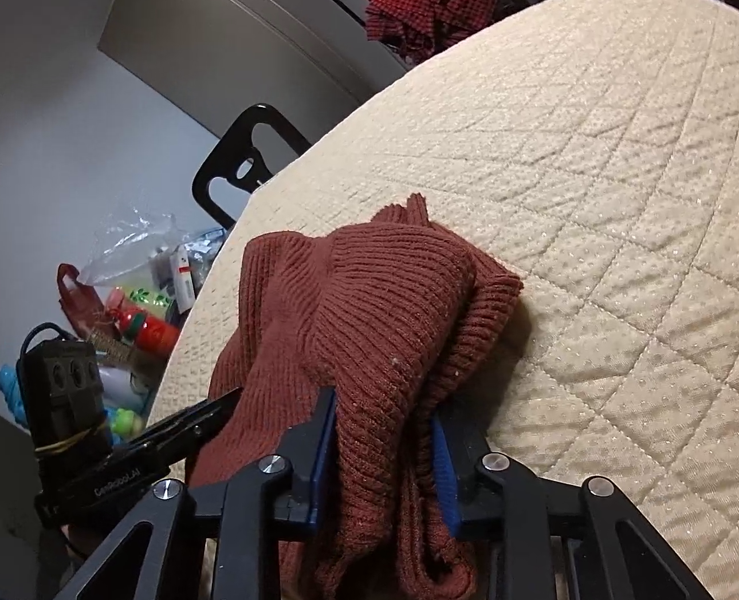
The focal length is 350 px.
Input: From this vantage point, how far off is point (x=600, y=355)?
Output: 9.9 cm
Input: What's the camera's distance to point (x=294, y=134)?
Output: 82.8 cm
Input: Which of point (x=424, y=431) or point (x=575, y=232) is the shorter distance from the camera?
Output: point (x=424, y=431)
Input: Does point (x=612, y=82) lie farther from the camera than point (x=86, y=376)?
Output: no
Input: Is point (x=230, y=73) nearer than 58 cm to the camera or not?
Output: no
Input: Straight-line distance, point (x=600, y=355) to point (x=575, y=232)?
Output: 5.8 cm
